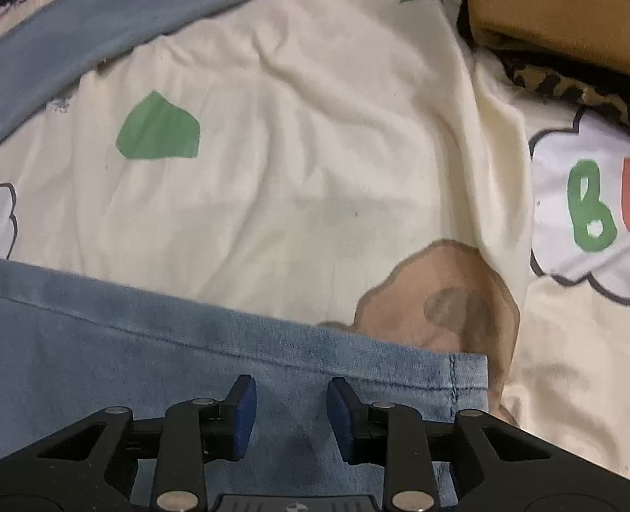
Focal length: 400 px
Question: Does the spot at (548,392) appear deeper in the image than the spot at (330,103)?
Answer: No.

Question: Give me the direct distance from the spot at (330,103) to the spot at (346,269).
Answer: 10.0 centimeters.

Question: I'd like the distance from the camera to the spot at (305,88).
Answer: 22.7 centimeters.

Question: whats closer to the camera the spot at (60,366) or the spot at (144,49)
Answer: The spot at (60,366).

